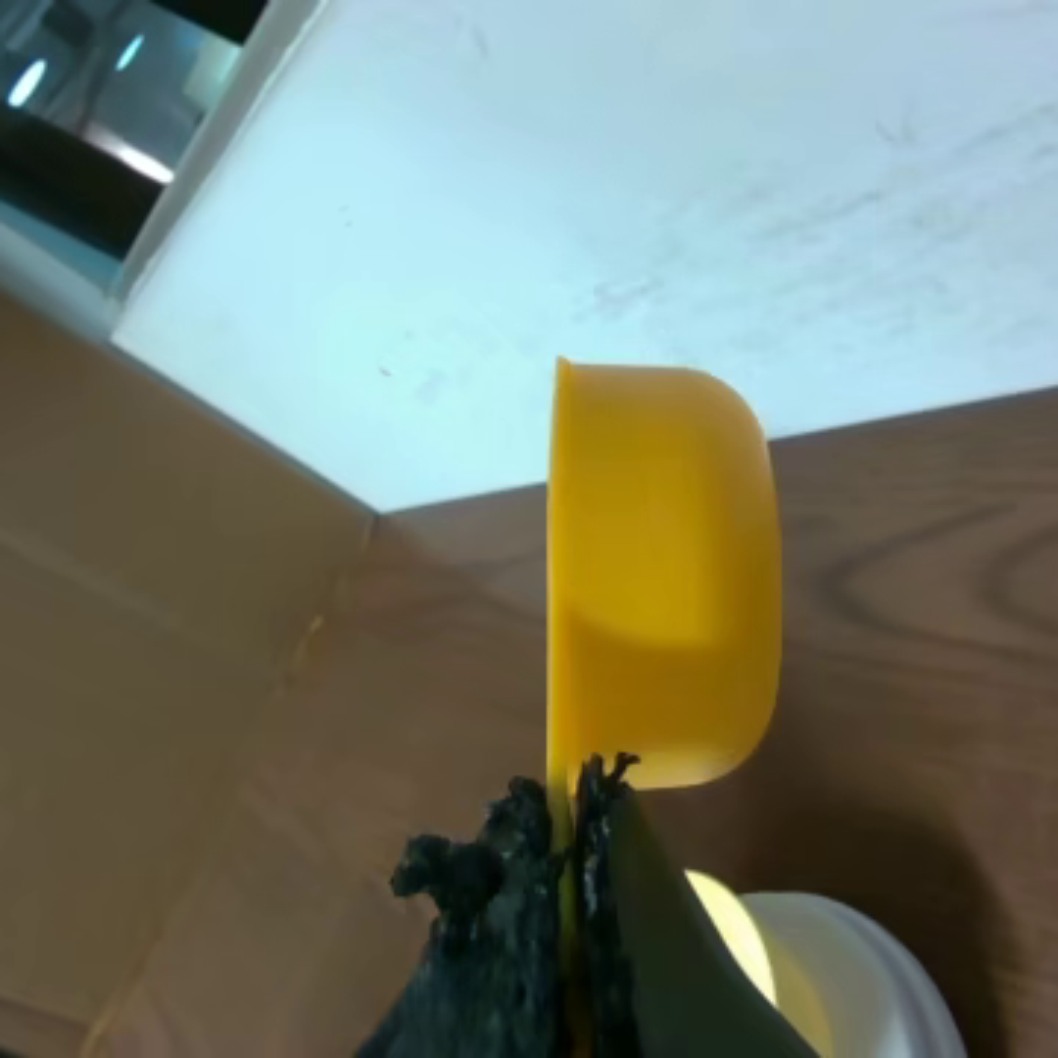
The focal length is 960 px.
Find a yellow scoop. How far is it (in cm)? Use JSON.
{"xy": [659, 495], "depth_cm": 11.1}
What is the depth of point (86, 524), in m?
0.961
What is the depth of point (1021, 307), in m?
0.415
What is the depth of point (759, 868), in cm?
43.3
